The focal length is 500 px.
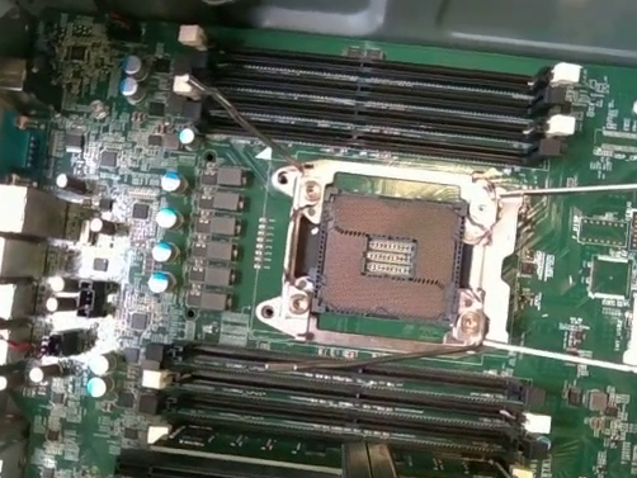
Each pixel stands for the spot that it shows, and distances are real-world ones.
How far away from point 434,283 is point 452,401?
1.91 inches

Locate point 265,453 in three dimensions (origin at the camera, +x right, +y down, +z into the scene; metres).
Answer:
(-0.020, 0.081, 0.184)

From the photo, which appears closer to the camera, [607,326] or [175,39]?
[607,326]

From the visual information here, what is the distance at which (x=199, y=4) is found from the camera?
0.684 ft

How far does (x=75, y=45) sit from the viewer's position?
0.22 metres

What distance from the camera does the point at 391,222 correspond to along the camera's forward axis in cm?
20.8

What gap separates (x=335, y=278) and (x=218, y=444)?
79 mm

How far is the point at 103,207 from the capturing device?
0.21 metres

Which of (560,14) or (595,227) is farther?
(595,227)

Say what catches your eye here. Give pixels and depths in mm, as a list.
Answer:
- empty silver-framed square processor socket [386,252]: 208 mm
- ram [303,441]: 197 mm

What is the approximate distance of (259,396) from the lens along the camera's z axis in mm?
203

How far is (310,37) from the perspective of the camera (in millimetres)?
217

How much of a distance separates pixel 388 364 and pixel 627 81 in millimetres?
156

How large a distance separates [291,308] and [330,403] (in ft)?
0.14

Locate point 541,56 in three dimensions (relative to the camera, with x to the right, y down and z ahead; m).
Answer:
(0.093, -0.076, 0.210)

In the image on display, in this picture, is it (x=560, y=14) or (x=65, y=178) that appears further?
(x=65, y=178)

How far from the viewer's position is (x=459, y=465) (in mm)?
185

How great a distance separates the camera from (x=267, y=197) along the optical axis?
21.3cm
